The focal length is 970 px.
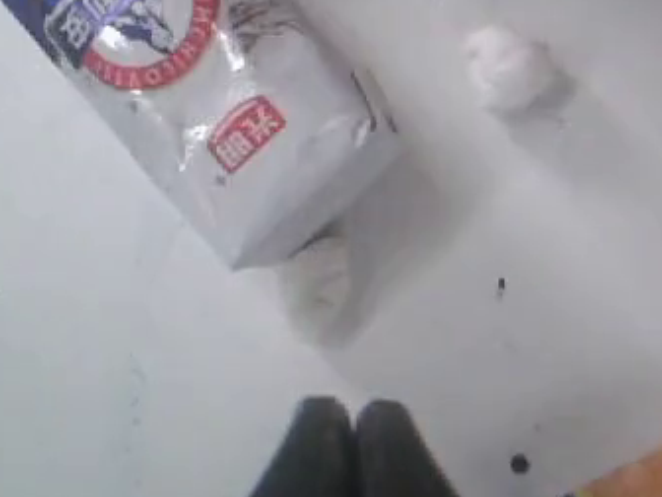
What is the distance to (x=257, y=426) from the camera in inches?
9.68

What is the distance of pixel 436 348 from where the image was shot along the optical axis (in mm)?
238

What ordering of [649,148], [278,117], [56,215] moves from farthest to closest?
[56,215]
[649,148]
[278,117]

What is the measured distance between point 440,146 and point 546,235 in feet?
0.11

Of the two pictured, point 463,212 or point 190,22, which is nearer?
point 190,22

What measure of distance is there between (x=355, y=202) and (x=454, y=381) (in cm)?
5.0

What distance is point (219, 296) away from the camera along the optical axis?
0.25 metres

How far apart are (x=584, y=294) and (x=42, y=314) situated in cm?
13.9

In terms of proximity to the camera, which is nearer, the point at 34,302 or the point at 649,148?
the point at 649,148

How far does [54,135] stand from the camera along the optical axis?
0.26 m

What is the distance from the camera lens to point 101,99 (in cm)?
20.8

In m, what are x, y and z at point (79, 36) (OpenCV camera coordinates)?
(-0.053, -0.045, 0.206)

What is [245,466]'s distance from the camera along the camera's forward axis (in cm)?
24.6

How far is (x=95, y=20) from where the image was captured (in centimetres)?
20.5

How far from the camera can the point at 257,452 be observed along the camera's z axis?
0.806 ft

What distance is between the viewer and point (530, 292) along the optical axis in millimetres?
234

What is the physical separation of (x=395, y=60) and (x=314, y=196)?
57mm

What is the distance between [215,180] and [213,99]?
0.02 m

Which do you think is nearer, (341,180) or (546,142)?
(341,180)

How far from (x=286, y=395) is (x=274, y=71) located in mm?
86

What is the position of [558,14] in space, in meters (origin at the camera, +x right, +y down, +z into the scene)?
(0.055, -0.057, 0.235)

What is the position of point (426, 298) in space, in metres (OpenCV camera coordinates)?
(0.024, 0.012, 0.239)

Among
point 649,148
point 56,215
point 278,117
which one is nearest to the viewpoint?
point 278,117
